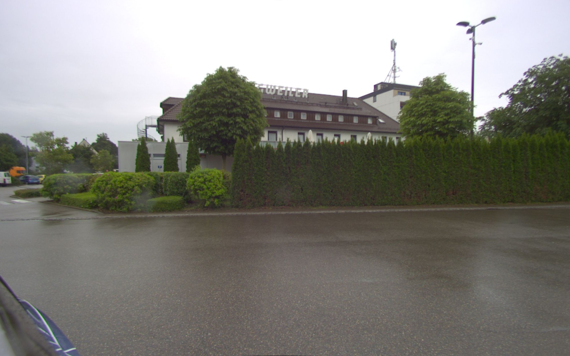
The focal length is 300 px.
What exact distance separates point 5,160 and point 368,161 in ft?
174

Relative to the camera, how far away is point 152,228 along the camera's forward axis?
40.1ft

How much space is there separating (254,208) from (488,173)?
414 inches

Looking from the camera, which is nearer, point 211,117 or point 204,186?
point 204,186

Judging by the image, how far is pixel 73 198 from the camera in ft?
46.6

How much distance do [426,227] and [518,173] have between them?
4.90 m

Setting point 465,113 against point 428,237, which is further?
point 465,113

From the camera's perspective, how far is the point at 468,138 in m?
13.3

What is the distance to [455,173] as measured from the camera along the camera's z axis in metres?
13.2

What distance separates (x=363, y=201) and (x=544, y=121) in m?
15.9

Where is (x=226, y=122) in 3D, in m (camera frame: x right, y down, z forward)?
(-2.92, -2.84, 15.93)

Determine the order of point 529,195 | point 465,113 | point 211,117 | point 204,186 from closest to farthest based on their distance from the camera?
point 204,186 → point 529,195 → point 465,113 → point 211,117

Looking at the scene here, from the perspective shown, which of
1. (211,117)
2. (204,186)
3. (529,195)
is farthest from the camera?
(211,117)

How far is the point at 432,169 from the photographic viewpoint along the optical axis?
43.1 feet

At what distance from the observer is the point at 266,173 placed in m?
12.7

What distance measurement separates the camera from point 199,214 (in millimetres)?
11569

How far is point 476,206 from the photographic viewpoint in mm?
13104

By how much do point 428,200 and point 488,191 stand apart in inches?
108

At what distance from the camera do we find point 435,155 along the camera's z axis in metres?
13.3

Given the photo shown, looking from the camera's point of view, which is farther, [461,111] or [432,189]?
[461,111]

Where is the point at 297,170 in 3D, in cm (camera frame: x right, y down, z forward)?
(71, -26, 1280)

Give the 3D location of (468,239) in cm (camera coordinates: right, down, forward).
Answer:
(833, 269, 1310)

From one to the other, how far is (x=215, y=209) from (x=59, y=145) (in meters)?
15.6
